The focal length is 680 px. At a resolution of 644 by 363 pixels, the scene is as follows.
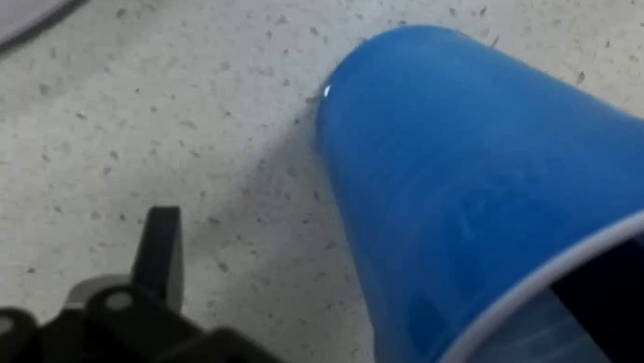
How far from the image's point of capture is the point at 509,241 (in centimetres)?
11.3

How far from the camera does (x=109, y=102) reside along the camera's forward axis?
187 mm

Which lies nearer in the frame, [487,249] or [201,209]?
[487,249]

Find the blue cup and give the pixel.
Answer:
[455,132]

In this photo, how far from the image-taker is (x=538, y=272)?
106mm

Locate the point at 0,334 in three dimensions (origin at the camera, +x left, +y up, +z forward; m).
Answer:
(0.049, -0.023, 0.100)

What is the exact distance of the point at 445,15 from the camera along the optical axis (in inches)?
8.09

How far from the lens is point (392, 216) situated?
0.459 feet

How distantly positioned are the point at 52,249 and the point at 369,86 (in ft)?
0.36

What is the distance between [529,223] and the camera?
4.48 inches

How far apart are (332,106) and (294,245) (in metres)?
0.06

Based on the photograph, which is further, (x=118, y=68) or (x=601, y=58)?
(x=601, y=58)

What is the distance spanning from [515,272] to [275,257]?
133mm

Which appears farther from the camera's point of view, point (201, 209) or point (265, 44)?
point (201, 209)

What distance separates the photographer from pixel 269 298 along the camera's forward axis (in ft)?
0.79

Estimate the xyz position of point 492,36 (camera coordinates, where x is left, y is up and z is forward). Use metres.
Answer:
(-0.051, 0.044, 0.214)

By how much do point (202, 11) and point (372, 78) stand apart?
1.95 inches

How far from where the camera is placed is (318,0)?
0.627 feet
